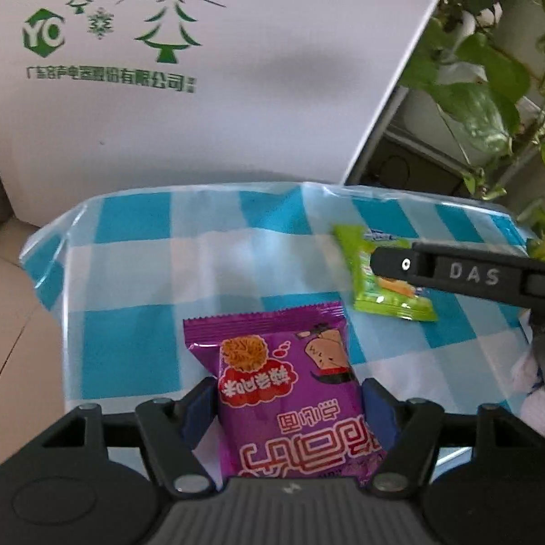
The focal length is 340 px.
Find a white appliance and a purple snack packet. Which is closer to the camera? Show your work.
White appliance: pixel (97, 97), depth ≈ 25.0 cm
Purple snack packet: pixel (291, 406), depth ≈ 12.8 cm
Compare the depths: 12.8 < 25.0
Closer to the camera: purple snack packet
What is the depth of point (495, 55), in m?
0.185
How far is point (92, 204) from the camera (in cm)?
22.5
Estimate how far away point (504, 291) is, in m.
0.109
